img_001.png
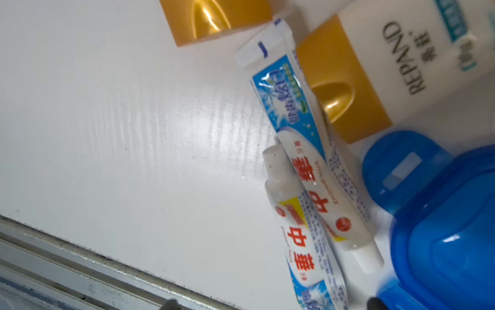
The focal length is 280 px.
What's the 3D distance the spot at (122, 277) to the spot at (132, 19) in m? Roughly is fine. around 0.16m
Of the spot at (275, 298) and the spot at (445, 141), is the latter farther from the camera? no
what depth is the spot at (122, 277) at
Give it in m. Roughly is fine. around 0.20m
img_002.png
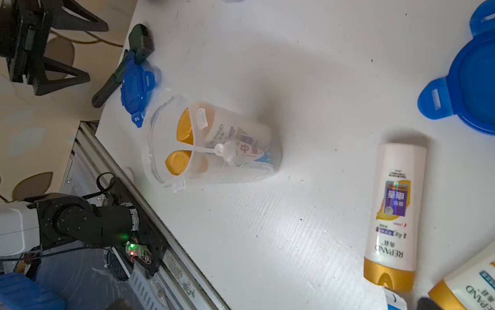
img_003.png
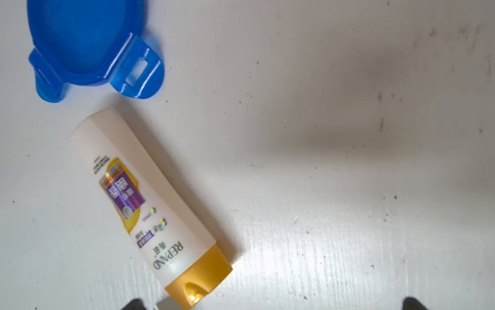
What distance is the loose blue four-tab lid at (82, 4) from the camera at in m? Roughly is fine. around 0.18m
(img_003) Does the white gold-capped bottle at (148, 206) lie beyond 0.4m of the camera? no
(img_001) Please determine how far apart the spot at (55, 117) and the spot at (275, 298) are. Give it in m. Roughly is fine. around 0.17m
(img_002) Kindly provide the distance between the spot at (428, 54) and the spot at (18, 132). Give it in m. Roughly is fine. around 0.75m
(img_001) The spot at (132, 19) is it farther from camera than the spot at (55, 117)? no
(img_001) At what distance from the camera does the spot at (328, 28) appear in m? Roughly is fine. around 0.09m
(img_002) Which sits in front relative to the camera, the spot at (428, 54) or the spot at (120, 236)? the spot at (428, 54)
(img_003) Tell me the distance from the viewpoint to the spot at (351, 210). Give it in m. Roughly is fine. around 0.15m
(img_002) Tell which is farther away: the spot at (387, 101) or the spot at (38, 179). the spot at (38, 179)
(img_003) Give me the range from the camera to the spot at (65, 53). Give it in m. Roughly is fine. around 0.19m
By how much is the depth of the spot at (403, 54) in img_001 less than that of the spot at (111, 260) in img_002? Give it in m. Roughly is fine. 0.45m
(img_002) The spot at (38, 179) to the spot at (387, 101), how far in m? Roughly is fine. around 0.77m
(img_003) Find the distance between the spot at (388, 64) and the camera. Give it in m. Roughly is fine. around 0.14m
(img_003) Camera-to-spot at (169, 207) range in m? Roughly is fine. around 0.17m
